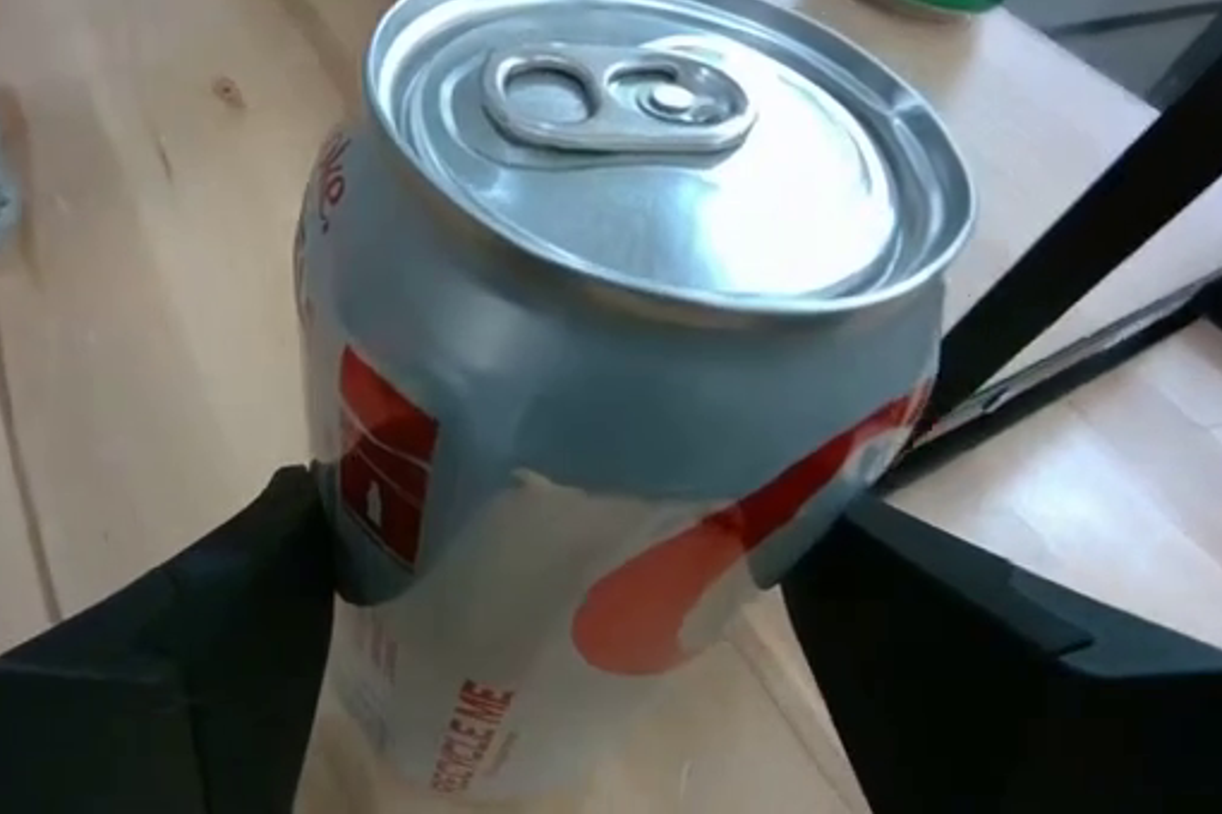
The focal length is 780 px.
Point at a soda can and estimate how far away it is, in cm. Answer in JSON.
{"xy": [640, 199], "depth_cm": 6.4}
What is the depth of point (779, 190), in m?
0.068
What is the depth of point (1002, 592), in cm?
6.9
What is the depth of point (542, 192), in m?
0.063
